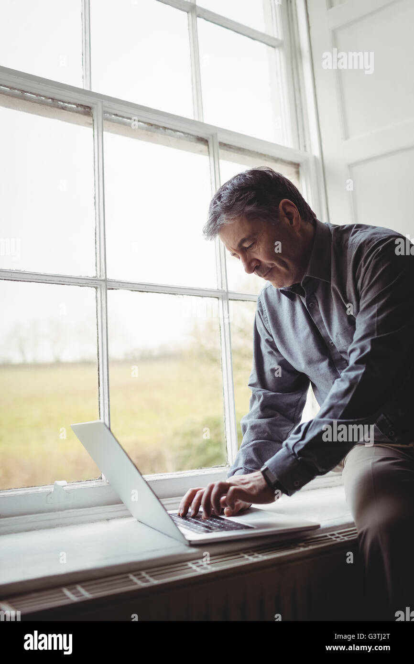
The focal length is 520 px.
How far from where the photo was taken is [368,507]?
3.91ft

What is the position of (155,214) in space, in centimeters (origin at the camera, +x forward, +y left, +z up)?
(187, 19, 42)

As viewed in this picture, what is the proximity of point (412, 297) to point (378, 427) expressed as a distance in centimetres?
37

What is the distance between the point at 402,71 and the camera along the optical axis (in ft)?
6.46

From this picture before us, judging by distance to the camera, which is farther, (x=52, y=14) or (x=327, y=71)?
(x=327, y=71)

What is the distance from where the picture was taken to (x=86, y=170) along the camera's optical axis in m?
1.71

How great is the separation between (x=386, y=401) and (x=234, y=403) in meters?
0.76

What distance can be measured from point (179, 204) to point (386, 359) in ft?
3.51

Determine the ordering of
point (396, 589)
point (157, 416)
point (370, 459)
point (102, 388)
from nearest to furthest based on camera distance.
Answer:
point (396, 589), point (370, 459), point (102, 388), point (157, 416)

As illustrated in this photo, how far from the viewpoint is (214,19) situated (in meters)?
2.16

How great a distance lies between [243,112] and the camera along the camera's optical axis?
86.7 inches

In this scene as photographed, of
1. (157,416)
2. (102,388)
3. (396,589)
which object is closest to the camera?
(396,589)

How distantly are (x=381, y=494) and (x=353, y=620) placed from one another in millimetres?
297

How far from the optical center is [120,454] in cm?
107

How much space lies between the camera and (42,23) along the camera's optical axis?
1720mm

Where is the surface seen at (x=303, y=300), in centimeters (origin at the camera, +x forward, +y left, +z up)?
(158, -29, 10)

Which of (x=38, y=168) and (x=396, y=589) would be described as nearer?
(x=396, y=589)

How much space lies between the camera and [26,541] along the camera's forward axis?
1.24m

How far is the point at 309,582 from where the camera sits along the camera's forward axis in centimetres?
112

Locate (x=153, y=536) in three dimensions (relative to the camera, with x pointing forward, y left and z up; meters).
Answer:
(1.18, 0.12, -0.46)

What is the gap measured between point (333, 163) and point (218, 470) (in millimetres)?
1354

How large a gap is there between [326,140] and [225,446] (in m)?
1.36

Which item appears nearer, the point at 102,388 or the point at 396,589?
the point at 396,589
